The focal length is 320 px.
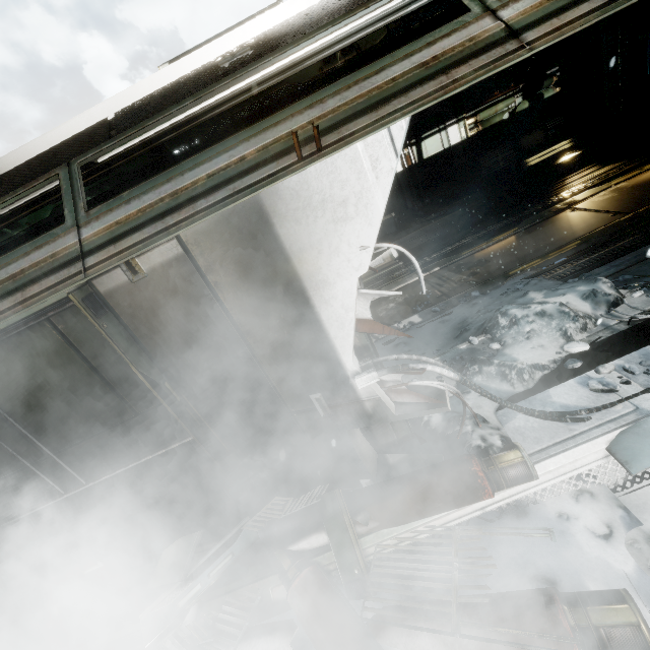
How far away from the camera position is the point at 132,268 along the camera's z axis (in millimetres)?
2436

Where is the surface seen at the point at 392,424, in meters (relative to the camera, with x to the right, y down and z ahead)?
(0.67, 0.98, 3.23)

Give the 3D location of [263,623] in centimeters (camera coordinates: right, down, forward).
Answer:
(-51, 248, 270)

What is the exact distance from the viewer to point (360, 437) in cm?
304

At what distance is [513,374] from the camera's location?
3309 millimetres

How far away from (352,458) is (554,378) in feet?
7.09

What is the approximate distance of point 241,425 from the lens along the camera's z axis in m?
3.15

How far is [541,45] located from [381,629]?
13.6 feet

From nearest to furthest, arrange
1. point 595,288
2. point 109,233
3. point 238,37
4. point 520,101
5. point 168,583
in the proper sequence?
point 109,233 → point 168,583 → point 595,288 → point 238,37 → point 520,101

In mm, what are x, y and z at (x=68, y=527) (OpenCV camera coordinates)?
(-2443, 1930, 3096)

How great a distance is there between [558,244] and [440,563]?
610 centimetres

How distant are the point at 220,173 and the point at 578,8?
2777mm

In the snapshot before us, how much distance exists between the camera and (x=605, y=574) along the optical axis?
213 centimetres

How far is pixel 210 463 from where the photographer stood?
300 cm

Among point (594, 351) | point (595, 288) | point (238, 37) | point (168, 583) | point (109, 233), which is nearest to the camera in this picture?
point (109, 233)

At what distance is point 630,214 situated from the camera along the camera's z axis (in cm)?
589

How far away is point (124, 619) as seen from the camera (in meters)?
3.03

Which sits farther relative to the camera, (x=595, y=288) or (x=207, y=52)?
(x=207, y=52)

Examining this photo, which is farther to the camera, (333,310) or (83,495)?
(83,495)

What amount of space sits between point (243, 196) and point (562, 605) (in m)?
3.28

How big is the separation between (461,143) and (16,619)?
13.2 meters

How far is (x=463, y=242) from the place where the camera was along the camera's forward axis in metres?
8.11

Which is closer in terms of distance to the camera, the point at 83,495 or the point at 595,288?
the point at 83,495
